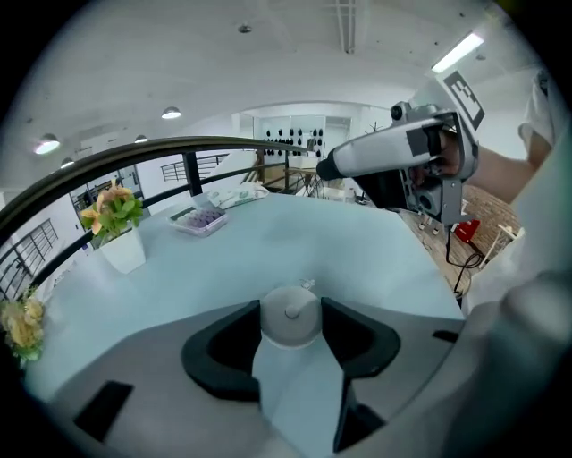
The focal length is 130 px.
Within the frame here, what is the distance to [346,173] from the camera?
0.09 m

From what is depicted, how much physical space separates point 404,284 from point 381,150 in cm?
19.4

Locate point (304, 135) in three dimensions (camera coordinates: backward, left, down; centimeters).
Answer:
(-412.2, -53.6, -337.0)

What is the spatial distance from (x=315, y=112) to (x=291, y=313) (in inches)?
202.47

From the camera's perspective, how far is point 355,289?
160 mm

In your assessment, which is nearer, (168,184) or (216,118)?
(216,118)

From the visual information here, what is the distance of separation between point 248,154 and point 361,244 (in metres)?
3.40

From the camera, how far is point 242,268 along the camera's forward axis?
7.38 inches

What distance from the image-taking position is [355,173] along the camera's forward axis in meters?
0.09

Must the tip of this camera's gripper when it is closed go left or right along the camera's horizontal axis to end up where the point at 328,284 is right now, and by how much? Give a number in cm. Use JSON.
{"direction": "right", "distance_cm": 4.4}

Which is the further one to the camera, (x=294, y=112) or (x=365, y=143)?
(x=294, y=112)

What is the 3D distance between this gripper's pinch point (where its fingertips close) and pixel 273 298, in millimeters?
23

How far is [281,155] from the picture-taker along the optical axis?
158.43 inches

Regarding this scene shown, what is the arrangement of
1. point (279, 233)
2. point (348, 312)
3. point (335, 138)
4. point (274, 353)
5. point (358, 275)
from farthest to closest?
point (335, 138) > point (279, 233) > point (358, 275) > point (274, 353) > point (348, 312)

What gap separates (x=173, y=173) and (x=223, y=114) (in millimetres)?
3346

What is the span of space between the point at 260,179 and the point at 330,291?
3843mm

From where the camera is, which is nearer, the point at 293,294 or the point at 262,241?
the point at 293,294

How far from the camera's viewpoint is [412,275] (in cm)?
17.3

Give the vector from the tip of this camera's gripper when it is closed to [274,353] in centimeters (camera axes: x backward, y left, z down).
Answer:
(1.2, 2.1, 5.7)

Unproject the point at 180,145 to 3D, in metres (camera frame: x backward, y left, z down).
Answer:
(-0.436, 0.476, -0.380)

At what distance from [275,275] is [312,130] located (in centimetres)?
527.3

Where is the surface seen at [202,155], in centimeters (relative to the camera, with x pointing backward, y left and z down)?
(-377.7, 293.8, -261.3)

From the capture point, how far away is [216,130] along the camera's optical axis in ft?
10.68

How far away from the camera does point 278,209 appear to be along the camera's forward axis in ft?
1.25

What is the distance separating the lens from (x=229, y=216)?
33.2 centimetres

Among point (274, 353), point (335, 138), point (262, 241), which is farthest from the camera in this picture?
point (335, 138)

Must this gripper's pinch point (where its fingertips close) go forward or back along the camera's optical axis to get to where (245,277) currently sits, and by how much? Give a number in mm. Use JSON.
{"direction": "forward", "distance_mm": 64}
